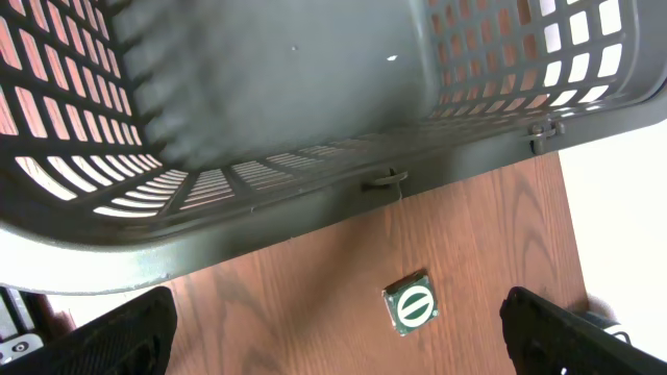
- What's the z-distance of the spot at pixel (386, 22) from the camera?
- 44.3 cm
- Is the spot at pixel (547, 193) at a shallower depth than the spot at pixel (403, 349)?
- nope
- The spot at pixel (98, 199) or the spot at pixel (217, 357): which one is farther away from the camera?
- the spot at pixel (217, 357)
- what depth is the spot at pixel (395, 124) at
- 45.4 cm
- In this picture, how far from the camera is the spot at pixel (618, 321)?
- 56.6 cm
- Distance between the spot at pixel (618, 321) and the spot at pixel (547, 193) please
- 24.7 cm
